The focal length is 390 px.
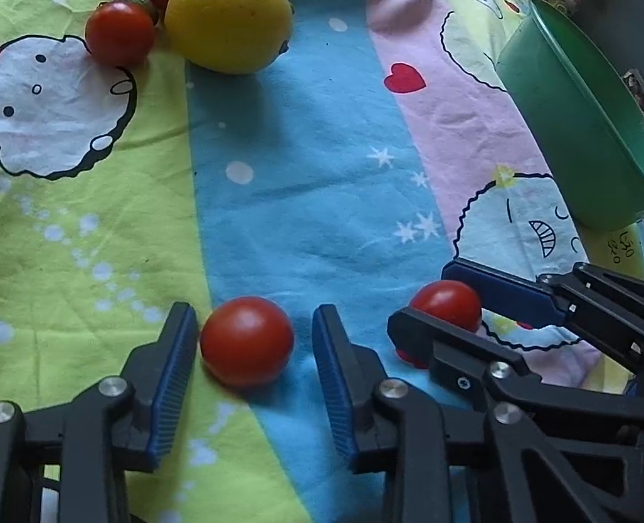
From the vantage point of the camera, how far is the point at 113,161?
0.423 feet

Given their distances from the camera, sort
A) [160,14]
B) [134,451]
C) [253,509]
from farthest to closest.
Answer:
[160,14] > [253,509] > [134,451]

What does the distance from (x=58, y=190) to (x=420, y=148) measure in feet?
0.582

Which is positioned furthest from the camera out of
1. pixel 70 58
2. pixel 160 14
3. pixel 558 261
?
pixel 558 261

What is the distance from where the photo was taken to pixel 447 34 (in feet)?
0.734

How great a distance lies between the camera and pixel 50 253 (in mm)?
106

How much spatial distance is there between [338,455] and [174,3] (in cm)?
17.7

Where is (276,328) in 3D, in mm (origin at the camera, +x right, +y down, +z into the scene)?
(-13, 20, 112)

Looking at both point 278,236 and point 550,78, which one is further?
point 550,78

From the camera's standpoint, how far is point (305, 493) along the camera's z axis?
0.095 metres

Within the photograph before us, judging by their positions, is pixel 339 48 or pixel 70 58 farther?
pixel 339 48

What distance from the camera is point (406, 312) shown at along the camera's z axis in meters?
0.138

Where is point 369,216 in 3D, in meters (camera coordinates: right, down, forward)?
(0.021, -0.020, 0.170)

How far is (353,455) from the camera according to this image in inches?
2.85

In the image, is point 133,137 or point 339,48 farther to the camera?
point 339,48

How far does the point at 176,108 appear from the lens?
0.484 feet

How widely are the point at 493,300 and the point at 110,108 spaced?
185mm

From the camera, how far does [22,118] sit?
10.3 cm

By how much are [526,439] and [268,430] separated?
0.071 meters

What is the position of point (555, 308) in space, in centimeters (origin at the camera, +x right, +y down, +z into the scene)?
(10.1, 2.2, 14.3)

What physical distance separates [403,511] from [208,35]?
0.530ft

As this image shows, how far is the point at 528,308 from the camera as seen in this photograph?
0.493ft

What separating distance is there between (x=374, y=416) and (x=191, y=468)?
0.054 meters
